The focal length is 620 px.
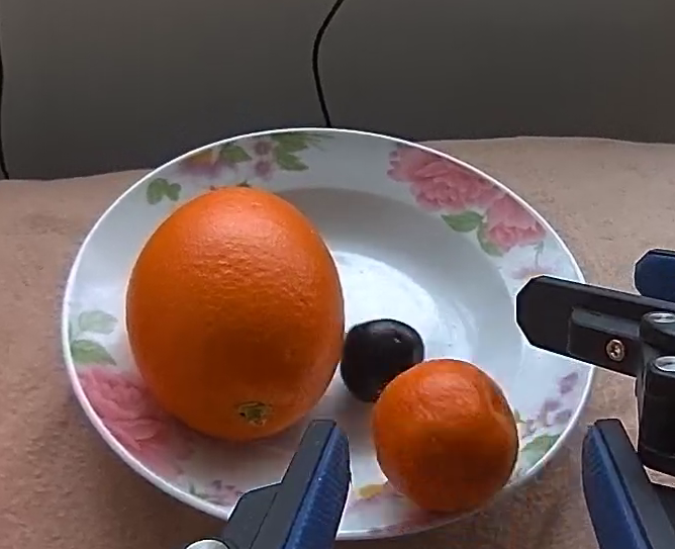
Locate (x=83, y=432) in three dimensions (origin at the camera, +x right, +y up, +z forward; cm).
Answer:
(-8.5, -5.0, 18.7)

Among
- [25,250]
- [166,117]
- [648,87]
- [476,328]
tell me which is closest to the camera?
[476,328]

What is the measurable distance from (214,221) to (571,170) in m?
0.227

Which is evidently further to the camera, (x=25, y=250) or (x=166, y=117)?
(x=166, y=117)

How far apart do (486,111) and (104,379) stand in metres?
0.392

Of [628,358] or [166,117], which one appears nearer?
[628,358]

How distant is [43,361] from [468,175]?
7.14 inches

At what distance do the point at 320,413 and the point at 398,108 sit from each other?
317mm

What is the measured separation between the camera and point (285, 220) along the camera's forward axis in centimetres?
17.4

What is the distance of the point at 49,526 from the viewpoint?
16.3 centimetres

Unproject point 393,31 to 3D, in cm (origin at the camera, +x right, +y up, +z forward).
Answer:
(3.5, 17.0, 41.3)

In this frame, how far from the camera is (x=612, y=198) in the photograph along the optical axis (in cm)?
30.4

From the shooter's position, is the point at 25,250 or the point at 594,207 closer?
the point at 25,250

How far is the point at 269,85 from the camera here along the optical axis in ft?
1.375

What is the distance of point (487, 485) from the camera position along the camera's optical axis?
135 millimetres

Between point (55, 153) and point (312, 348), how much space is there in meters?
0.336

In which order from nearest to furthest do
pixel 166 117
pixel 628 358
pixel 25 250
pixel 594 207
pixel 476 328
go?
pixel 628 358, pixel 476 328, pixel 25 250, pixel 594 207, pixel 166 117

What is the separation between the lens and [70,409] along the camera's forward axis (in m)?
0.191

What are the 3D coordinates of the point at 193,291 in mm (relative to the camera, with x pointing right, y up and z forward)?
(-37, -4, 155)

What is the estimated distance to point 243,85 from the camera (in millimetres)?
414

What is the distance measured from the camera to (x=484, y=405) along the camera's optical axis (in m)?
0.135

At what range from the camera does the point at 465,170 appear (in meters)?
0.252

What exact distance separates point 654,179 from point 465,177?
0.493 ft
